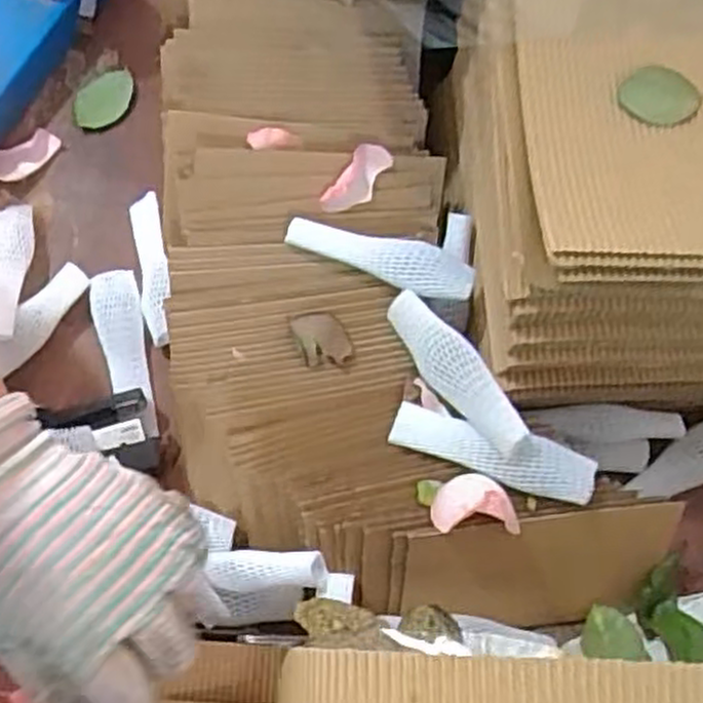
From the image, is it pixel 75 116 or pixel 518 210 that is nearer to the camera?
pixel 518 210

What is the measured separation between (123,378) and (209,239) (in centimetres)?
9.2

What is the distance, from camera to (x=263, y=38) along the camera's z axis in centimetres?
47.7

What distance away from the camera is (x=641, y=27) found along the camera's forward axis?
383 millimetres

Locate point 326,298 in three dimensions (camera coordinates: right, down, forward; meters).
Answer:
(-0.014, -0.028, 0.428)

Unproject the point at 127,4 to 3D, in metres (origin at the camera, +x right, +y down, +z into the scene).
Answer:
(-0.153, -0.236, 0.542)

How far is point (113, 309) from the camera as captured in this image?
17.84 inches

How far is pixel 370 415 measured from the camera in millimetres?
406

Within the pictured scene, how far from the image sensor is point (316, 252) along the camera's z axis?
1.414 ft

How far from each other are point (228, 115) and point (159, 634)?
0.302m

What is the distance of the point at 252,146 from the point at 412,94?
99 mm

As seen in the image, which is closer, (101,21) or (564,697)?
(564,697)

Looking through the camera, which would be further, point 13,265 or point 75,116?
point 75,116

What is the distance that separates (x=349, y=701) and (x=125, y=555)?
0.336 ft

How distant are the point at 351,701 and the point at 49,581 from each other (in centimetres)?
11.6

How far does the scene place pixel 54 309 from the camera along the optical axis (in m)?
0.454

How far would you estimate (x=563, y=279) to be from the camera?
33.1 centimetres

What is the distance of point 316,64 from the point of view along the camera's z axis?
47.7cm

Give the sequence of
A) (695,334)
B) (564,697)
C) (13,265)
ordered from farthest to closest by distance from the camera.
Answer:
(13,265) → (695,334) → (564,697)

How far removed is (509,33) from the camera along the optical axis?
14.83 inches

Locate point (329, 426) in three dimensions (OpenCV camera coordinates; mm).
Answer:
(-11, 38, 403)

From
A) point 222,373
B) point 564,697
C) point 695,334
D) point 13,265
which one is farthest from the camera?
point 13,265
